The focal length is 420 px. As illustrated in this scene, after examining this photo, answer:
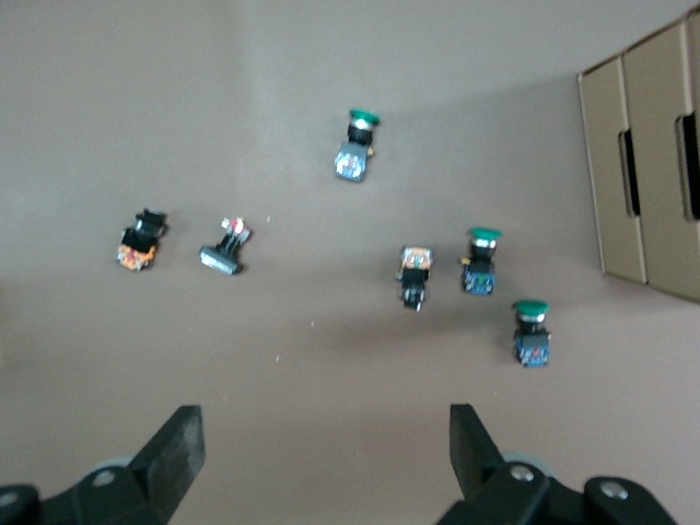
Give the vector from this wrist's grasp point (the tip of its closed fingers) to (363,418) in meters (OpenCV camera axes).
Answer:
(0.025, 0.147, 0.403)

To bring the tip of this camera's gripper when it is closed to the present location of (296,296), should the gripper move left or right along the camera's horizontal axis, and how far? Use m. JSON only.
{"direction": "left", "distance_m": 0.061}

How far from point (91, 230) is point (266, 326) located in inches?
10.19

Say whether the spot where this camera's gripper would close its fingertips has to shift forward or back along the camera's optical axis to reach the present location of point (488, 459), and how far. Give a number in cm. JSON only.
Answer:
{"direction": "back", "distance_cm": 5.0}

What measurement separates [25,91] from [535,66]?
24.47 inches

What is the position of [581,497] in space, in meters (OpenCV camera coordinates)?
(0.055, 0.056, 0.101)

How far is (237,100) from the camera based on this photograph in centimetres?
51.3

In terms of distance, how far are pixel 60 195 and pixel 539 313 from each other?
618mm

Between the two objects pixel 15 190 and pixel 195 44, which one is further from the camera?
pixel 15 190

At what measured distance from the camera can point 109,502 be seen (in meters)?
0.10

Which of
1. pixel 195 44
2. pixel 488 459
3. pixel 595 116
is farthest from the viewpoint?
pixel 195 44

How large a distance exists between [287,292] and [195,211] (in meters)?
0.15

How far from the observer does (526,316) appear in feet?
1.68

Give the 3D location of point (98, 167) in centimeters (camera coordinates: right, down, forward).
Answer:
(-32.2, -12.2, 53.2)

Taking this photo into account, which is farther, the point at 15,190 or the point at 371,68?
the point at 15,190

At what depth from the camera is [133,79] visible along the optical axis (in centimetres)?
51.4

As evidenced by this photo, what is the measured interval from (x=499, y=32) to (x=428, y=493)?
598mm

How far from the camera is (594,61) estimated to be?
0.49 metres

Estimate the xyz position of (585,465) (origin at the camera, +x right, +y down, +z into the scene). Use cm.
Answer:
(31.2, 27.0, 56.3)

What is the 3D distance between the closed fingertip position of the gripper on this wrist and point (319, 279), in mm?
381

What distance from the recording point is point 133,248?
0.52 m

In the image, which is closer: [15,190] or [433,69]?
[433,69]

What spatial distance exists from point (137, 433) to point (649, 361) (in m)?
0.69

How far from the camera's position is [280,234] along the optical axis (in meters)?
0.54

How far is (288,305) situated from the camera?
1.798ft

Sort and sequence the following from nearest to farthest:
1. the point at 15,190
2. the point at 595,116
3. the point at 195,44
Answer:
the point at 595,116, the point at 195,44, the point at 15,190

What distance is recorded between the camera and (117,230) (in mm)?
543
